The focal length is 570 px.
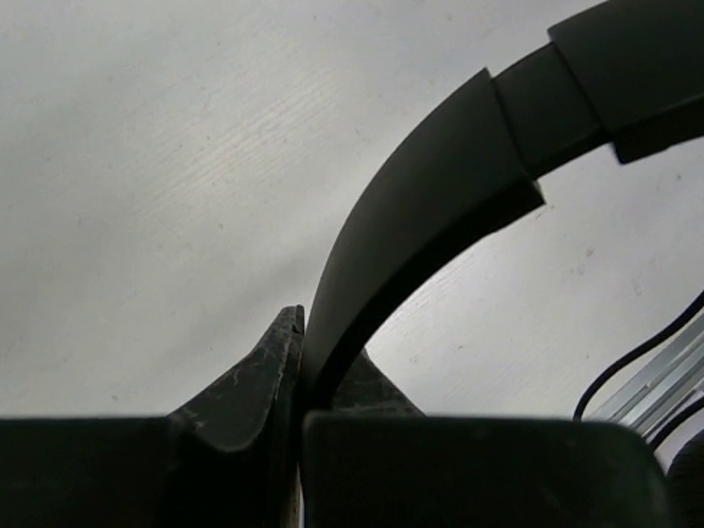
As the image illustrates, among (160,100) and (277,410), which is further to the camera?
(160,100)

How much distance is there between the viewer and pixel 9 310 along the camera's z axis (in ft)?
1.169

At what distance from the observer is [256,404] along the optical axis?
0.279 feet

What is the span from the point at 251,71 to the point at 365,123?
8.7 centimetres

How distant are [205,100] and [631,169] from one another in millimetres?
336

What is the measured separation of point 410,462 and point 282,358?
76mm

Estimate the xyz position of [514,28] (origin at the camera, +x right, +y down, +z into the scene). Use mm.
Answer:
(123, -179, 429)

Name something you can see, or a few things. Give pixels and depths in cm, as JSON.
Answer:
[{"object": "headband", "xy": [466, 183], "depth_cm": 6.8}]

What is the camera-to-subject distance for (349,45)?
400mm

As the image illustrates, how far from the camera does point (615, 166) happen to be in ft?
1.494

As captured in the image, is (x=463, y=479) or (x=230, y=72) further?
(x=230, y=72)

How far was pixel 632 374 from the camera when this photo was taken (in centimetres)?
47.0

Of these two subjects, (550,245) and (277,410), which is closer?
(277,410)

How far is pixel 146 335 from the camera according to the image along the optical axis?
1.239 ft

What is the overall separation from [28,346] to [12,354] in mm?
11

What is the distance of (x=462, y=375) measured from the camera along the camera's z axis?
1.424 feet

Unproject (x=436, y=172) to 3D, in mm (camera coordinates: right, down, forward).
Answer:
(11, -12, 74)

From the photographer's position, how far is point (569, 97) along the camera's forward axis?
6.5cm
